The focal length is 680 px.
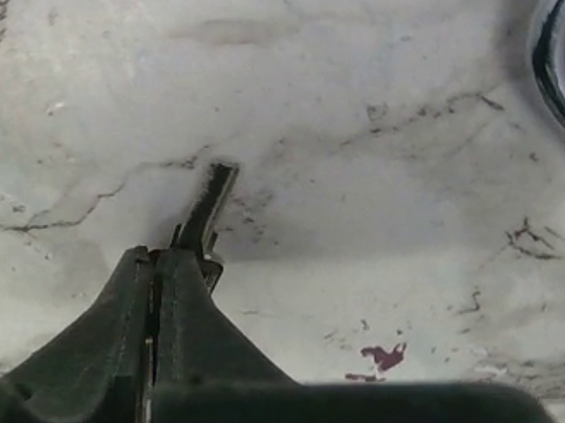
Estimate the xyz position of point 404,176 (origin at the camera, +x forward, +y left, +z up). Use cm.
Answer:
(14.0, -2.4, 0.7)

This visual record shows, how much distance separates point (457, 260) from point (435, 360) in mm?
32

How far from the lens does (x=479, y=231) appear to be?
0.486ft

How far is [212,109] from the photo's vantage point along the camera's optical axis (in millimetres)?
132

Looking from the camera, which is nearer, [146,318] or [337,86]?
[146,318]

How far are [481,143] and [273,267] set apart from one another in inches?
2.04

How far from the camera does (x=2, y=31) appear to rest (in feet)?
0.401

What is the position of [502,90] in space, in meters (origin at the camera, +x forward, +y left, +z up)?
(0.129, -0.040, 0.022)

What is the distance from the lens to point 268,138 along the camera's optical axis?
13.6 centimetres

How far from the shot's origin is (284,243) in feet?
0.496

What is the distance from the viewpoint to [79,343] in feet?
0.296

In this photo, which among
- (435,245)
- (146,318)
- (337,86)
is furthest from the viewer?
(435,245)

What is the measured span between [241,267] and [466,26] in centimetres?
7.0

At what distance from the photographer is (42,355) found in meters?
0.086

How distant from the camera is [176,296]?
11.2 centimetres

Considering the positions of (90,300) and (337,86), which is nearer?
(337,86)

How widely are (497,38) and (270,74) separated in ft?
0.133

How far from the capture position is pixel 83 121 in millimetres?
133

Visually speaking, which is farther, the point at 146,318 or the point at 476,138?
the point at 476,138

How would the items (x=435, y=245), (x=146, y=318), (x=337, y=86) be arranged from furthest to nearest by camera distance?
1. (x=435, y=245)
2. (x=337, y=86)
3. (x=146, y=318)

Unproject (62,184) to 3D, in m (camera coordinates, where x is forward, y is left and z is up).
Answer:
(0.143, 0.048, 0.006)

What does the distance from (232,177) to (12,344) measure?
82 mm

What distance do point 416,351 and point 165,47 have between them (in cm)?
9.6
